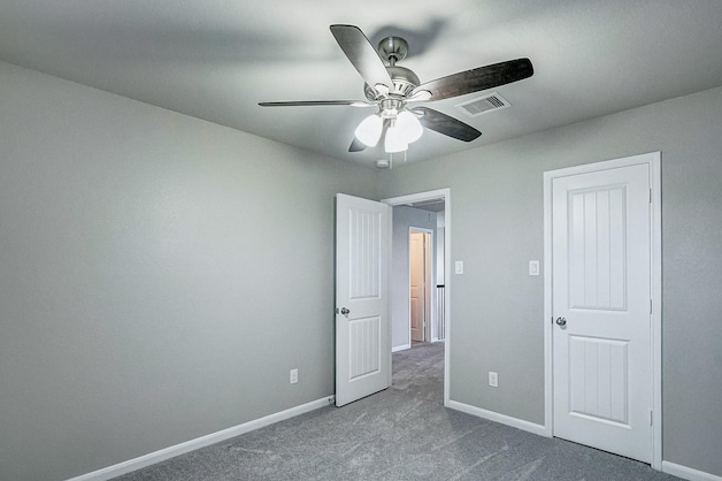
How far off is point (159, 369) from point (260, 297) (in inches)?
35.5

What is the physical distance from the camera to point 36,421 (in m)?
2.21

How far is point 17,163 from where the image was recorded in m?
2.19

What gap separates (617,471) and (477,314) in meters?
1.43

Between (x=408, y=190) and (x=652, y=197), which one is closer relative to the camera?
(x=652, y=197)

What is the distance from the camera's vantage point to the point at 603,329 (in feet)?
9.37

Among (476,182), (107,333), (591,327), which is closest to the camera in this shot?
(107,333)

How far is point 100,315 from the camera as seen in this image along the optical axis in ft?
8.05

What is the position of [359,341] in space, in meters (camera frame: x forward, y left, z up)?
(3.92, 0.02, -1.00)

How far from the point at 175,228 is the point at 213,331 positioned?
2.69 feet

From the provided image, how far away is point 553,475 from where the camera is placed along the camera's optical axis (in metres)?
2.49

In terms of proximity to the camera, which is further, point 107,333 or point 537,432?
point 537,432

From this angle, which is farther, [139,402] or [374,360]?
[374,360]

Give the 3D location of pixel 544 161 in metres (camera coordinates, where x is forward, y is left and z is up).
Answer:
(3.19, -1.48, 0.64)

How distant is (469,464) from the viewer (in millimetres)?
2624

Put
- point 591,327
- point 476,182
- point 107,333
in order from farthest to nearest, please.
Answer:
point 476,182
point 591,327
point 107,333

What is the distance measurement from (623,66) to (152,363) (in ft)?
11.1

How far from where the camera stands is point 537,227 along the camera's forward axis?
321 cm

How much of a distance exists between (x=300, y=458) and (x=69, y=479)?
4.42 feet

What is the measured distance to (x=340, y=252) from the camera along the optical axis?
3.78 metres

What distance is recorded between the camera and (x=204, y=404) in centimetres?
292

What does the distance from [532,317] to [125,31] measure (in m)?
3.25

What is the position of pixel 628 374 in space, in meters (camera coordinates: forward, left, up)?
(2.73, -1.85, -0.93)
